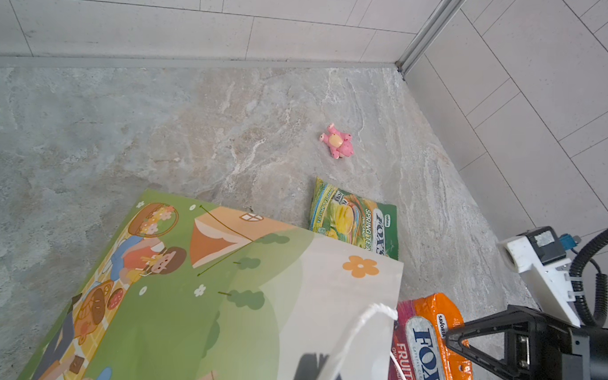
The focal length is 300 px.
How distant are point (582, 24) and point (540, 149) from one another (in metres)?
0.216

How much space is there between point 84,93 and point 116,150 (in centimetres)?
9.8

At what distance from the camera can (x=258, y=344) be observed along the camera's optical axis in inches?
6.48

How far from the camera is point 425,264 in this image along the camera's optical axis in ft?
1.714

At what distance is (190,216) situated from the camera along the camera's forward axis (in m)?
0.266

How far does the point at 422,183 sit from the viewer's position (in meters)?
0.612

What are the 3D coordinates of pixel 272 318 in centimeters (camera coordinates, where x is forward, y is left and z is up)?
(17.4, 1.7, -6.9)

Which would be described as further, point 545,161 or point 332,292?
point 545,161

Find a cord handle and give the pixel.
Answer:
(335,364)

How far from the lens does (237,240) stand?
0.229 metres

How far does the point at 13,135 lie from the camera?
37.8 cm

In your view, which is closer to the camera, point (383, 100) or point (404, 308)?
point (404, 308)

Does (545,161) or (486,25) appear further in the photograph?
(486,25)

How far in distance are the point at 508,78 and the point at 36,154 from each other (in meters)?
0.825

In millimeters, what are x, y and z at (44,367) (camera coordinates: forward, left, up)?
(224, 188, -120)

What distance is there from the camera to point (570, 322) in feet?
0.847

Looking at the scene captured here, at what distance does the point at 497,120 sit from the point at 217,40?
613 mm

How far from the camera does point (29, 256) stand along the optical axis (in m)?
0.333
